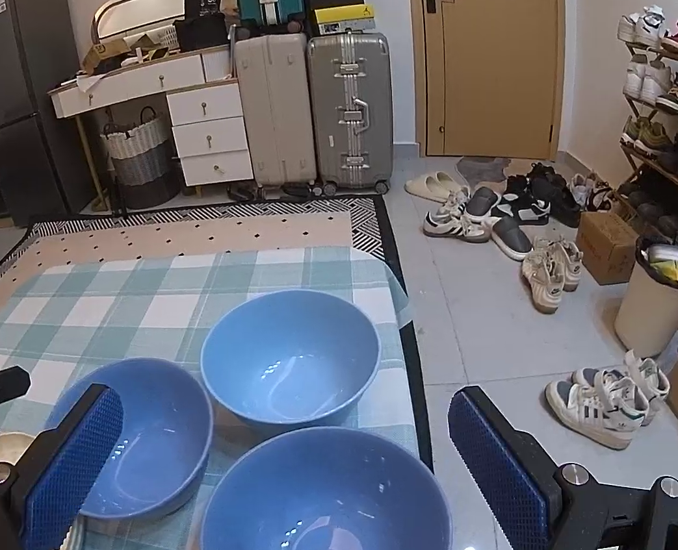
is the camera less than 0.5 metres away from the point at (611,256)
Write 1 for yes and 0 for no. 0
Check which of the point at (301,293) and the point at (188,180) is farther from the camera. the point at (188,180)
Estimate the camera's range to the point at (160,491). around 0.315 metres
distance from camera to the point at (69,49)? around 1.604 metres
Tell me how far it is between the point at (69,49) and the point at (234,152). around 1.241 metres
